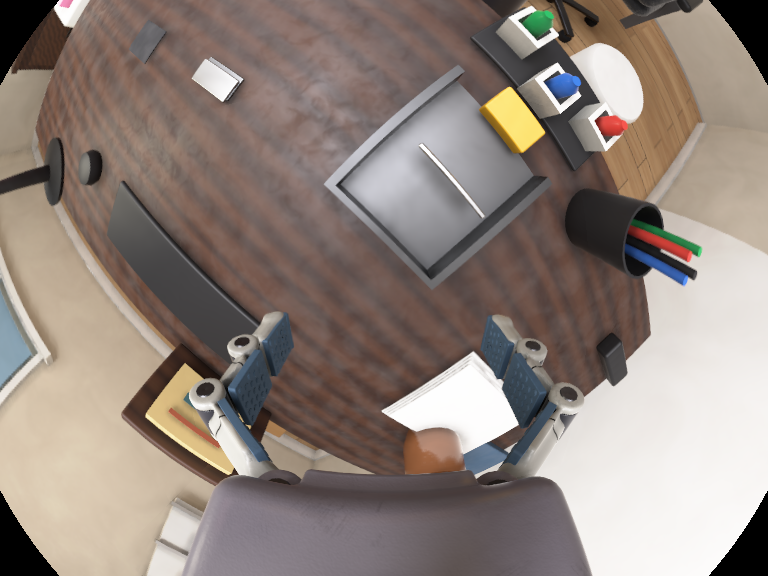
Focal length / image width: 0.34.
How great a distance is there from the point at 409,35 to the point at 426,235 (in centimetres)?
28.1

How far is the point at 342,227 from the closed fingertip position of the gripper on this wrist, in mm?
234

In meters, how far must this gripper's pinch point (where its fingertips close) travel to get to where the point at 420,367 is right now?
0.33

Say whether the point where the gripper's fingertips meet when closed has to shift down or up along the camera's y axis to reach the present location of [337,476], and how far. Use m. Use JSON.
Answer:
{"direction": "down", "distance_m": 0.017}

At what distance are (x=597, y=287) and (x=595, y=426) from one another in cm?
60.8

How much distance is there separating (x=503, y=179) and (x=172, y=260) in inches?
20.91

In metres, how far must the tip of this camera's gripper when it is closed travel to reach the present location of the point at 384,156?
0.24

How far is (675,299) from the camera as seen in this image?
0.55 metres

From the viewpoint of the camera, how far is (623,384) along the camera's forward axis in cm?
59.5

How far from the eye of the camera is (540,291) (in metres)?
0.38

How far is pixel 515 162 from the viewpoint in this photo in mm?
289

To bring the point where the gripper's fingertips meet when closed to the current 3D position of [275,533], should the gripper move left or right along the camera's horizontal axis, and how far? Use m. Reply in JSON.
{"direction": "left", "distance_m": 0.021}

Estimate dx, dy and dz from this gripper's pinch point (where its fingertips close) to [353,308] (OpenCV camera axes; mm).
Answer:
(-48, 7, 254)

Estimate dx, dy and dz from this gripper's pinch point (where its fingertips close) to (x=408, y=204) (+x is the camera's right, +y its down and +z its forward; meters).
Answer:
(0.029, -0.129, 0.181)

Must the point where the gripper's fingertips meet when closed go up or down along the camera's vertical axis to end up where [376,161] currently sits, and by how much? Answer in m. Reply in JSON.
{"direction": "up", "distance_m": 0.179}

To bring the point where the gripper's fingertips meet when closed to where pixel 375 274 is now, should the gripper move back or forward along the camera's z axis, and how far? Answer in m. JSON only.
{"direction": "forward", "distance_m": 0.230}

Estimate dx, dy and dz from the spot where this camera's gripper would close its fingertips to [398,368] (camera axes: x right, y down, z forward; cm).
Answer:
(2.3, 11.7, 30.4)

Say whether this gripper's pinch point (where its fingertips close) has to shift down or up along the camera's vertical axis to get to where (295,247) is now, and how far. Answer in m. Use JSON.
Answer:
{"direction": "up", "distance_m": 0.081}

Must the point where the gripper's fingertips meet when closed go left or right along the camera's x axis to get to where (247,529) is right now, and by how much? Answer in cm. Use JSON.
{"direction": "left", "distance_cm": 2.6}

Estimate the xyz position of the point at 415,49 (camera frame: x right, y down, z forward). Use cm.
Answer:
(4.0, -30.5, 23.5)
